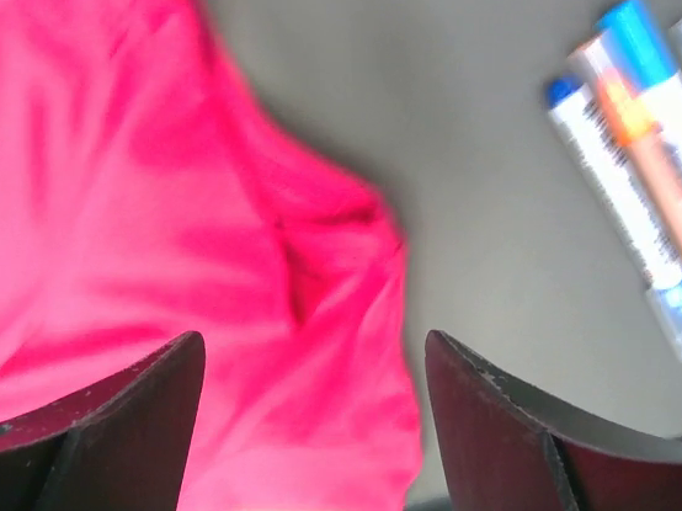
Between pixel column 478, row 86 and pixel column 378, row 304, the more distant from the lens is pixel column 378, row 304.
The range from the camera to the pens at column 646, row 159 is 0.180 metres.
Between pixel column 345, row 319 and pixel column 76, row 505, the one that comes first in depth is pixel column 76, row 505.
